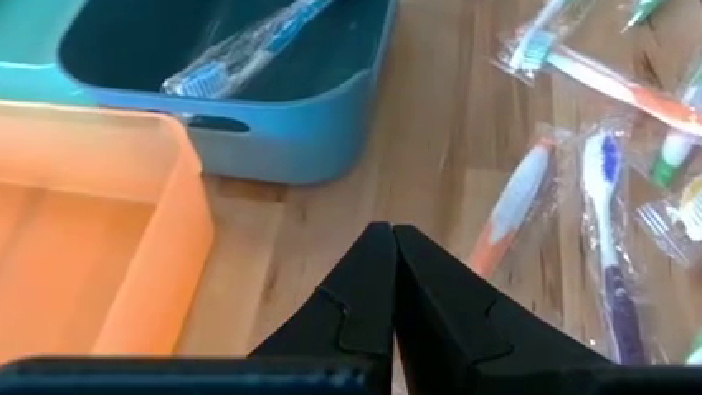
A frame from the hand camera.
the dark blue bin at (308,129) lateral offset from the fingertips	2.5 centimetres to the left.
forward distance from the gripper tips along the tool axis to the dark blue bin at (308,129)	11.5 centimetres.
